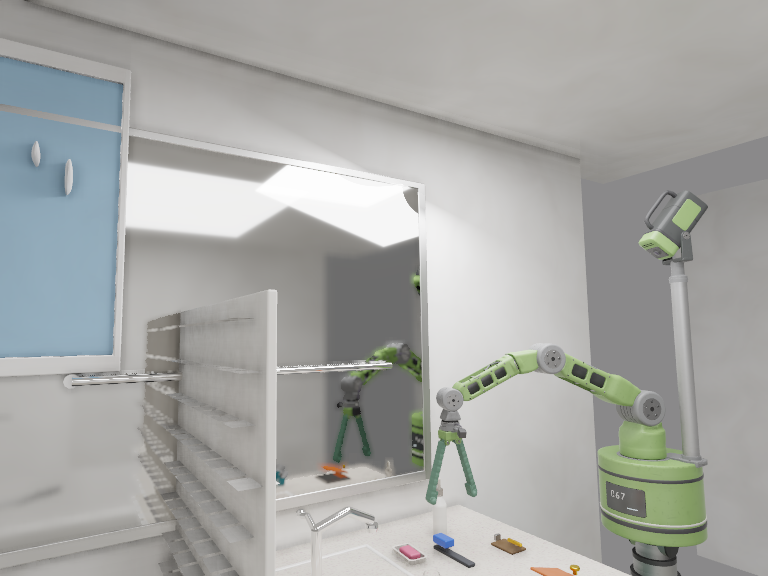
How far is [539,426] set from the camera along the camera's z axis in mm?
2450

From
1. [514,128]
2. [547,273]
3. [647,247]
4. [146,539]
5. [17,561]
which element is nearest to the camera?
[17,561]

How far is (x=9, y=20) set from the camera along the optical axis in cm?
142.6

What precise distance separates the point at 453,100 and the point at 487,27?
499 millimetres

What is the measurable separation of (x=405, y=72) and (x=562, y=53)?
1.845 ft

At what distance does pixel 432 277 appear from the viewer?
2.173 meters

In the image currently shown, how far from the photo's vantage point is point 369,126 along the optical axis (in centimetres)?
206.6

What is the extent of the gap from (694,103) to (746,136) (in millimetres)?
623

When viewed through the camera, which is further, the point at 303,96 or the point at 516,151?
the point at 516,151

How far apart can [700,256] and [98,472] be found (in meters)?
3.836

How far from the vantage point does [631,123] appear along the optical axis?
7.743 feet

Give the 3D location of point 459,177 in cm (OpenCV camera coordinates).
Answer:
(35.1, -51.3, 231.3)

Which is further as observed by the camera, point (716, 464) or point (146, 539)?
point (716, 464)

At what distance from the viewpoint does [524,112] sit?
2.227 meters

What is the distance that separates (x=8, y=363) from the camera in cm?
132.1

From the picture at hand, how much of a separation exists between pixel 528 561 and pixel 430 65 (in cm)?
173.2

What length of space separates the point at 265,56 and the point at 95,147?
0.653 metres

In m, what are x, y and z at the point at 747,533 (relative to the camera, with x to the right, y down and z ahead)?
(2.380, 1.608, 3.262)

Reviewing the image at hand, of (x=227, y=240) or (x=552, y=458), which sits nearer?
(x=227, y=240)

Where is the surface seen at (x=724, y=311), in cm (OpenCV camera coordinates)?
(234.4, 16.2, 342.9)

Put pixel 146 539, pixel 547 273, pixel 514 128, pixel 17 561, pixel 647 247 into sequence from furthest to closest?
pixel 547 273 > pixel 514 128 > pixel 647 247 > pixel 146 539 > pixel 17 561

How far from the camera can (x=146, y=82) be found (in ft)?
5.284

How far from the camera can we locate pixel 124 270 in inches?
59.12
